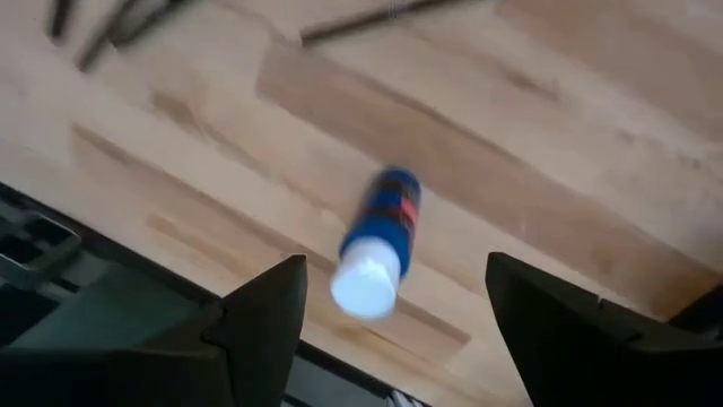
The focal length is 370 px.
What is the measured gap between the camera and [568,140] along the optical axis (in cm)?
19.8

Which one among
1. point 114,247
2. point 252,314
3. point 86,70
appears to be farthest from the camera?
point 114,247

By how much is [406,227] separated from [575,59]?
0.12m

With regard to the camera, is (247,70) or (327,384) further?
(327,384)

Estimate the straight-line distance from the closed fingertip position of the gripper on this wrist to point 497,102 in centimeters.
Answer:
13.0

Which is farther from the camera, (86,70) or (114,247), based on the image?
(114,247)

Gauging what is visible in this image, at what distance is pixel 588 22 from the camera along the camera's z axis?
17.2cm

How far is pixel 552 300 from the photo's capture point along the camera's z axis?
7.4cm

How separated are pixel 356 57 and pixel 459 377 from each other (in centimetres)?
26.0

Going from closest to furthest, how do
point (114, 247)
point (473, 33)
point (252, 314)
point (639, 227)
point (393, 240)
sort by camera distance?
point (252, 314), point (393, 240), point (473, 33), point (639, 227), point (114, 247)

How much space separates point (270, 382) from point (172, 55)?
0.746 ft

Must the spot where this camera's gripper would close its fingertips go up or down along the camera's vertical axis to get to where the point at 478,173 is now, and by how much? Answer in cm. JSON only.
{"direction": "up", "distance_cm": 3.7}

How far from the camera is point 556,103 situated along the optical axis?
19.1 cm

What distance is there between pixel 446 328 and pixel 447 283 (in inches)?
1.75

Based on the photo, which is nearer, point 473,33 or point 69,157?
point 473,33

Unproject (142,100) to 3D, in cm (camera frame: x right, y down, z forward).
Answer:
(-15.5, -7.2, 25.0)

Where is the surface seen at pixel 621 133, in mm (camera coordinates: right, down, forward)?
(133, -37, 190)

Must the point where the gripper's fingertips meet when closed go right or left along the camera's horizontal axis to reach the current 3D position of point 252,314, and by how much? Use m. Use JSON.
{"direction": "left", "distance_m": 0.032}

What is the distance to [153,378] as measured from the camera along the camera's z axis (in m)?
0.04

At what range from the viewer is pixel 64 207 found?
32.1 cm

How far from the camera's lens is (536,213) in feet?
0.73

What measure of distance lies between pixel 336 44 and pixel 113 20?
0.482 ft

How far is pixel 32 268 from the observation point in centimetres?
26.7

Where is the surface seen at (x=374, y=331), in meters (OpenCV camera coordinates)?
(0.006, 0.106, 0.302)

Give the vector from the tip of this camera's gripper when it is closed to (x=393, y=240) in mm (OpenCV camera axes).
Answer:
(1, -2, 56)

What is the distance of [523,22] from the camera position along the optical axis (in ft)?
0.58
